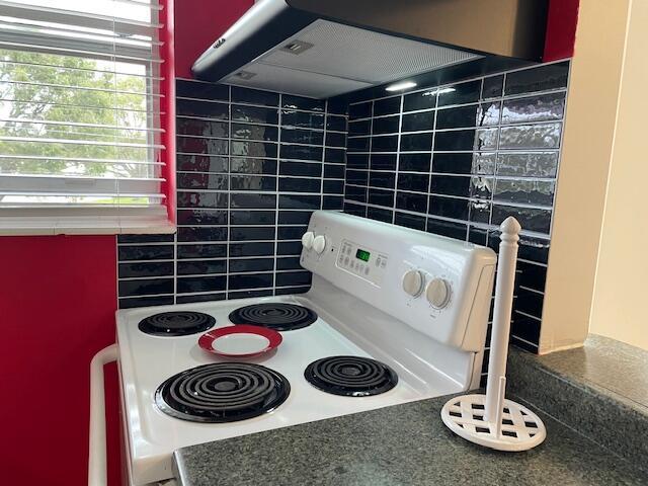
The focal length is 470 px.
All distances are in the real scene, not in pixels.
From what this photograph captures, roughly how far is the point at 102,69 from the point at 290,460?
1.16 metres

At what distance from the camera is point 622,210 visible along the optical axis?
41.6 inches

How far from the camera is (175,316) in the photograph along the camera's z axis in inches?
47.6

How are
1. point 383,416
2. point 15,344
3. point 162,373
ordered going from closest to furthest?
point 383,416 < point 162,373 < point 15,344

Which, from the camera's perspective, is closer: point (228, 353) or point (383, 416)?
point (383, 416)

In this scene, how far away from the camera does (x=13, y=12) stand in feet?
3.94

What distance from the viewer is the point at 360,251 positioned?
1.14m

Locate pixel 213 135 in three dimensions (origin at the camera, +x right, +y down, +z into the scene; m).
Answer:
(-0.30, -0.29, 1.27)

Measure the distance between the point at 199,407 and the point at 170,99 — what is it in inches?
33.7

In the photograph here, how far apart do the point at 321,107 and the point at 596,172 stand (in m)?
0.79

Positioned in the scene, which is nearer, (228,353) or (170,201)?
(228,353)

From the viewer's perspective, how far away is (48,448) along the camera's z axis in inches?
49.3

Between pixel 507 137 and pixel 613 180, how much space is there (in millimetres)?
307

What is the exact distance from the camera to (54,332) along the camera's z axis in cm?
121

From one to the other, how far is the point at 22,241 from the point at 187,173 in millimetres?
426

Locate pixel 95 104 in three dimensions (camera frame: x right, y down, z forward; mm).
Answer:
(-619, -375, 1287)

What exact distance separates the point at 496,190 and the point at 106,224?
3.14ft

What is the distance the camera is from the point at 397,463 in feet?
2.14

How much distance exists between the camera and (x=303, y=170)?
4.58ft

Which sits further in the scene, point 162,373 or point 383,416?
point 162,373

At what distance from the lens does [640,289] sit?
1144 mm

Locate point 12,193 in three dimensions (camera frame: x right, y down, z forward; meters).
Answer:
(-0.80, -0.13, 1.22)

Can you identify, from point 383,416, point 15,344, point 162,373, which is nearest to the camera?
point 383,416
